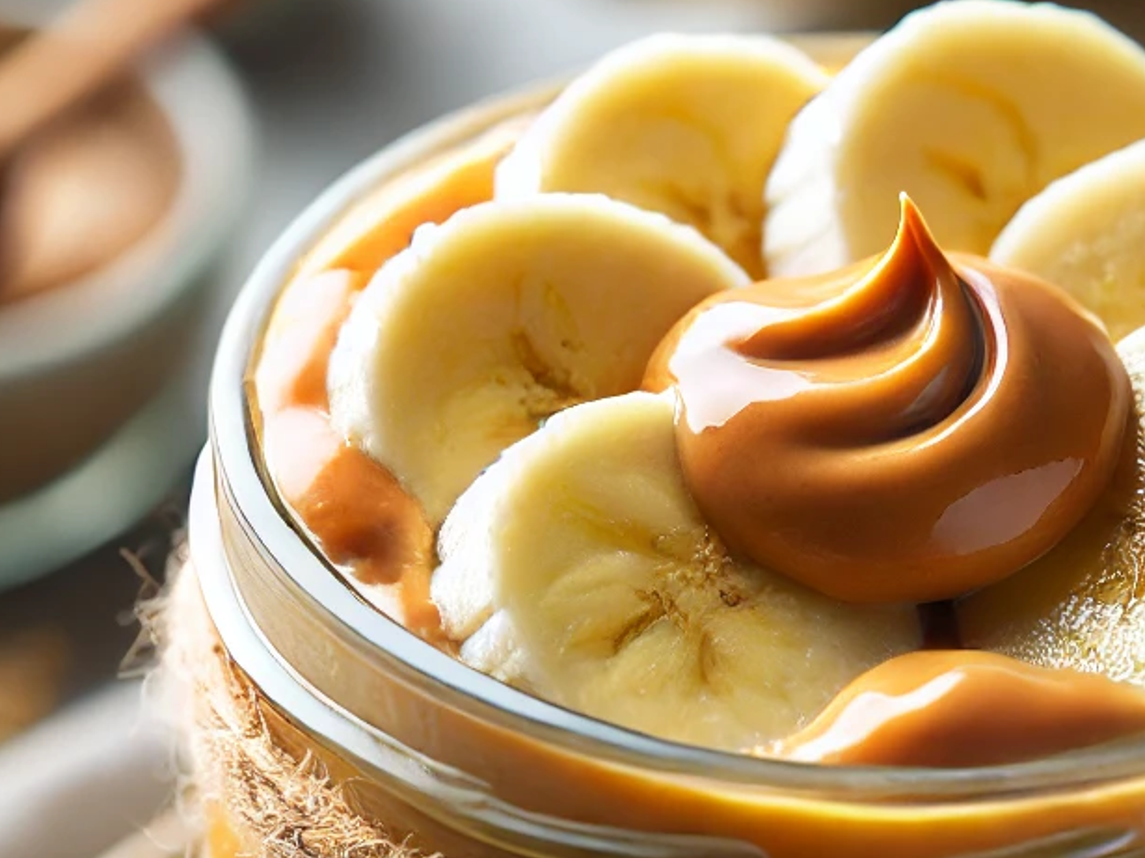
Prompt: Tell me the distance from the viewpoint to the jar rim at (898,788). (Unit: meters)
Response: The z-distance from the camera to the jar rim at (898,788) is 0.237 m.

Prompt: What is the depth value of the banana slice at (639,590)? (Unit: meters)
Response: The z-distance from the camera to the banana slice at (639,590) is 0.254 m.

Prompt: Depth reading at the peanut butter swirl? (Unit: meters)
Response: The scene depth at the peanut butter swirl is 0.255 m.

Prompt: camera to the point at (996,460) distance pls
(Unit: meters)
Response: Seen from the camera, the point at (996,460) lies at a depth of 0.252 m.

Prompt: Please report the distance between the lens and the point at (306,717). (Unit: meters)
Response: Seen from the camera, the point at (306,717) lies at a depth of 0.257 m.

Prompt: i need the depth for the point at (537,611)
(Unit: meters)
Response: From the lens, the point at (537,611) is about 0.251 m away.

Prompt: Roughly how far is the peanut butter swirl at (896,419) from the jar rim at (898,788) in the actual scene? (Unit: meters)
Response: The vector from the peanut butter swirl at (896,419) to the jar rim at (898,788) has a length of 0.029 m.

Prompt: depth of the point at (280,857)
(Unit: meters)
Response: The camera is separated from the point at (280,857) by 0.262 m.

